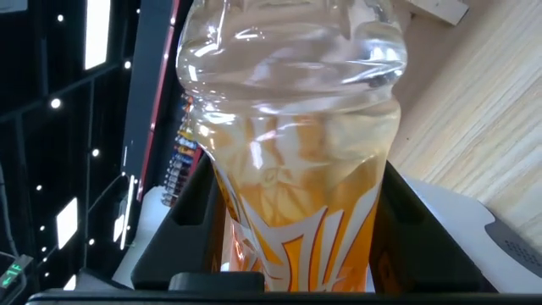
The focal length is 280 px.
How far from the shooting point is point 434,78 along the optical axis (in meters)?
0.281

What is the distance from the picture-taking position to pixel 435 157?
0.244 m

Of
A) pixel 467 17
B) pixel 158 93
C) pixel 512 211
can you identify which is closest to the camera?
pixel 512 211

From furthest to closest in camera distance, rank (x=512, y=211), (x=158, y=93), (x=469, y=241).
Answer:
(x=158, y=93) → (x=512, y=211) → (x=469, y=241)

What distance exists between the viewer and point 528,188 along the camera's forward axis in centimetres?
16.6

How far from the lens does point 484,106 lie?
21.3 centimetres

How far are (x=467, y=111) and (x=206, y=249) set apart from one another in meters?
0.245

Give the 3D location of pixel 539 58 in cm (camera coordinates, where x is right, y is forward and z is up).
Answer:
(18.2, 18.5, 6.3)

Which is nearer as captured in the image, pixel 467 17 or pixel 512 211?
pixel 512 211

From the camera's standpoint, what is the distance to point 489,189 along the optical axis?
188 mm

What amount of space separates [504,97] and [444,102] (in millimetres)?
58

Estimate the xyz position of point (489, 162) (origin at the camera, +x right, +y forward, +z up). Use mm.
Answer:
(156, 194, -7)

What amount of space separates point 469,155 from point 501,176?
0.032 m

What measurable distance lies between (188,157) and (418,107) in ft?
6.535

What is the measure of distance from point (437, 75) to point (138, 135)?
2283 millimetres

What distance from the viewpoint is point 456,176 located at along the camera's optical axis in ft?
0.708

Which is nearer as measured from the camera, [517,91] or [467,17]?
[517,91]

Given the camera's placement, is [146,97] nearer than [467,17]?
No

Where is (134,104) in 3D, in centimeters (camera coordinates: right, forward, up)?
(-104.5, 212.5, 36.9)

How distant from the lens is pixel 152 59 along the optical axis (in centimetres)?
196.2

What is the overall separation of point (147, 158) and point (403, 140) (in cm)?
212.1

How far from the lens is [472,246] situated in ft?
0.395

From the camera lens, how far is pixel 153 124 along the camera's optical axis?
1.998 meters
